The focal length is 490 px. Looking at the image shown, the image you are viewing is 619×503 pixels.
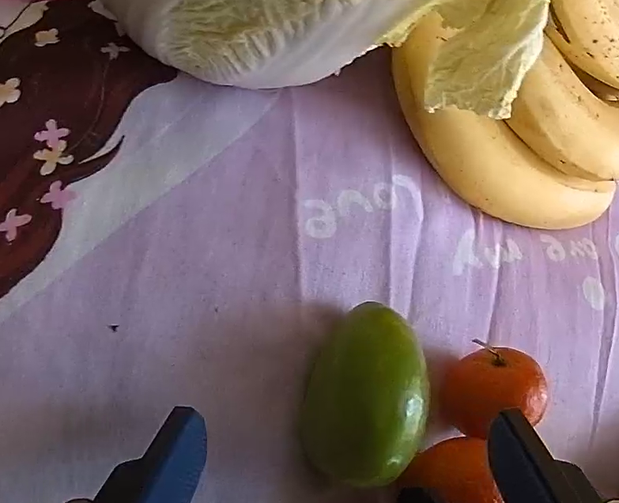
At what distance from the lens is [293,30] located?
125mm

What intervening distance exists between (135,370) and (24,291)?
4.1cm

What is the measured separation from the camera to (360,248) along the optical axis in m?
0.168

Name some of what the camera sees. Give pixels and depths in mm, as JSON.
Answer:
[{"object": "mango", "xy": [366, 395], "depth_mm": 124}]

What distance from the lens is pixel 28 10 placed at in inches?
5.94

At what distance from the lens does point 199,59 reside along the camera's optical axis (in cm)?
14.7

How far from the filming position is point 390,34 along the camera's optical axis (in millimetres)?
131

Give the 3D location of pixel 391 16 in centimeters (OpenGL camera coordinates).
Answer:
(2.1, 6.4, -12.0)

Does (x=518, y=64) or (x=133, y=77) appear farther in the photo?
(x=133, y=77)

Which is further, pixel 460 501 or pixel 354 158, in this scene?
pixel 354 158

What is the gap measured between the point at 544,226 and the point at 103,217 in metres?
0.192

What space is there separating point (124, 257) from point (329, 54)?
86 millimetres

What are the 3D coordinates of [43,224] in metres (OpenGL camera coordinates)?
(-0.081, 0.010, -0.131)

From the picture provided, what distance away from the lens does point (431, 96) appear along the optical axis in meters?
0.127

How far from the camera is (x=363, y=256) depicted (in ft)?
0.551

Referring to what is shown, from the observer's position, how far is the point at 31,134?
0.139 metres

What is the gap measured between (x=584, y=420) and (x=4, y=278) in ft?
0.772

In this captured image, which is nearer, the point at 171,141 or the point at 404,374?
the point at 404,374
